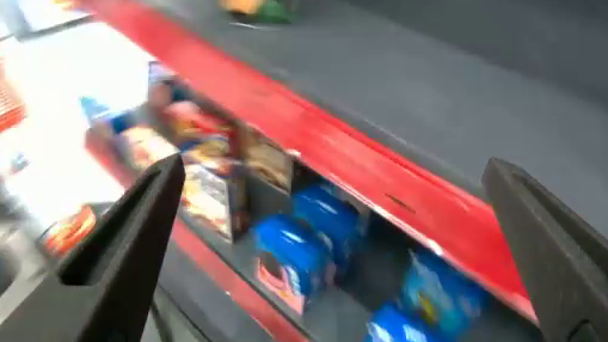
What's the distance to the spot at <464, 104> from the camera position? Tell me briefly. The camera is separated from the spot at <464, 104> by 26.3 centimetres.
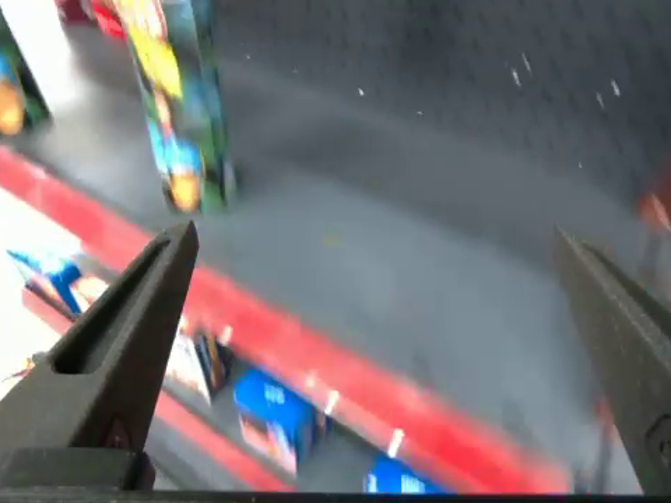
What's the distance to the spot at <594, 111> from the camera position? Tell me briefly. The camera is separated from the spot at <594, 111> by 39.0 centimetres.
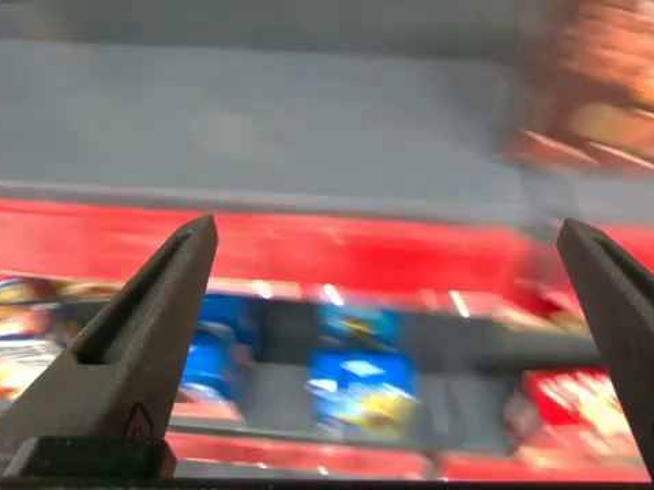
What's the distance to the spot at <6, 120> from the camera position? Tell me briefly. The camera is separated from the spot at <6, 120> by 25.7 centimetres.
